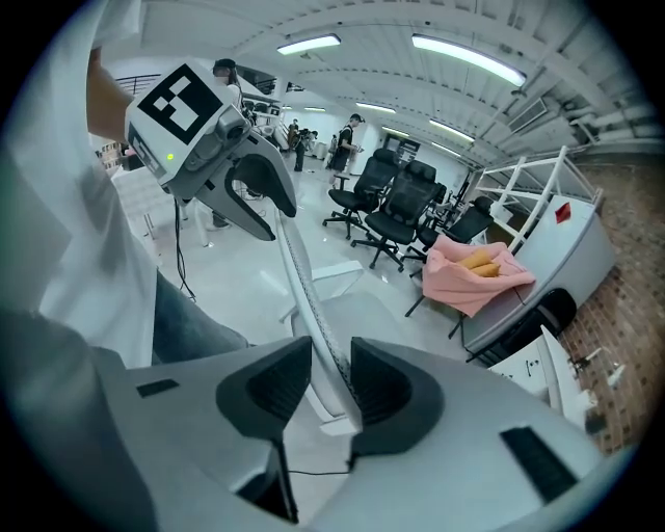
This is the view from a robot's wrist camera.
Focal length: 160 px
[INFO] the spot at column 389, row 233 depth from viewpoint: 4.5ft
[INFO] the spot at column 197, row 256 depth from viewpoint: 3.7ft
[INFO] the spot at column 368, row 278 depth from viewpoint: 4.8ft
[INFO] the spot at column 289, row 296 depth from viewpoint: 3.6ft
[INFO] the spot at column 426, row 168 depth from viewpoint: 4.4ft
